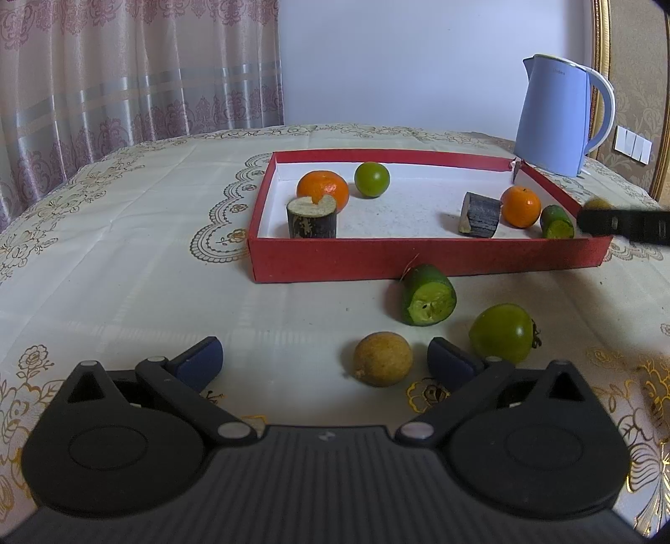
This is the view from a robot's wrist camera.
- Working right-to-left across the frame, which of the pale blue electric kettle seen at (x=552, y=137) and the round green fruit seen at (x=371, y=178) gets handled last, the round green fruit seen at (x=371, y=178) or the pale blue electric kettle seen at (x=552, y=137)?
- the round green fruit
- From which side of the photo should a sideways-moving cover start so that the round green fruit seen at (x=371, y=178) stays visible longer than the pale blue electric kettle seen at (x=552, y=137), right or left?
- right
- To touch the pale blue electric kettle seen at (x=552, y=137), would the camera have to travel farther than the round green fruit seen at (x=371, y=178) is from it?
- yes
